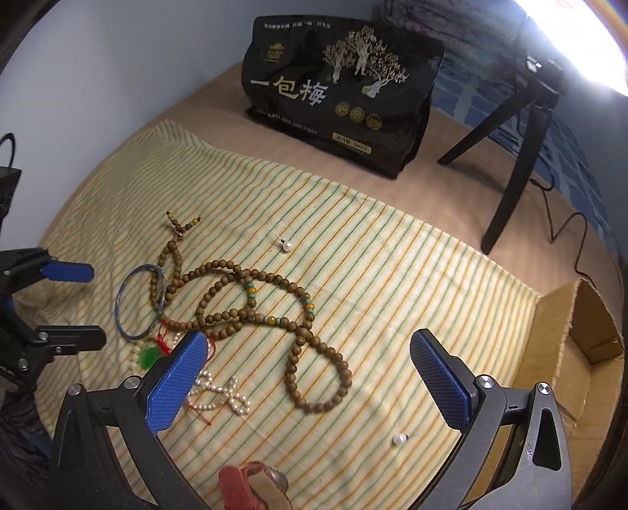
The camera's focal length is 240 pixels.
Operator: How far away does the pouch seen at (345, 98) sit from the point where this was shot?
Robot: 20.4 centimeters
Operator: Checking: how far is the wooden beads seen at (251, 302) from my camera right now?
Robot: 17.2 centimeters
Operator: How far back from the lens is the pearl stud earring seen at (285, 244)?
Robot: 19.6 centimeters
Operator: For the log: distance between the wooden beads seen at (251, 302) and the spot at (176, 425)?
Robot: 11.9 centimeters
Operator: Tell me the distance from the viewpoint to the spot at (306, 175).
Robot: 22.9 centimeters
